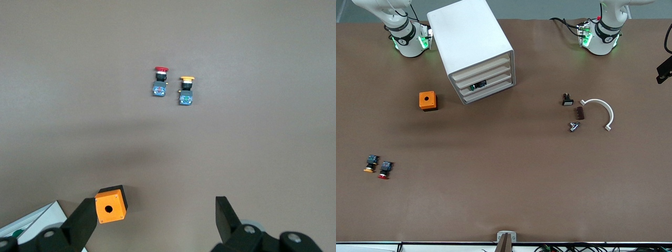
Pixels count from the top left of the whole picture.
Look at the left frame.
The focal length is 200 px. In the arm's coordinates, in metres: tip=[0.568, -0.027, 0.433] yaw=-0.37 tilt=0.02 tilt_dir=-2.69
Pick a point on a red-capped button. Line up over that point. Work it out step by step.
Red-capped button: at (160, 81)
Spot straight below the gripper: (166, 128)
Offset right in the image ≈ -0.012 m
Offset up in the image ≈ 0.131 m
Image right, in the arm's axes = (cos(yaw), sin(yaw)) = (cos(-0.37), sin(-0.37)) = (0.932, -0.362)
Image up, in the arm's axes = (-sin(yaw), cos(yaw)) = (0.362, 0.932)
Move = offset right · image right + offset up · image up = -0.012 · (0.932, -0.362) + 0.131 · (0.362, 0.932) = (0.036, 0.126) m
New position = tip + move = (0.568, -0.027) + (0.036, 0.126) = (0.604, 0.099) m
Distance to move = √(0.036² + 0.126²) = 0.131 m
Lined up before moving (within 0.02 m)? 0.131 ≥ 0.02, so no
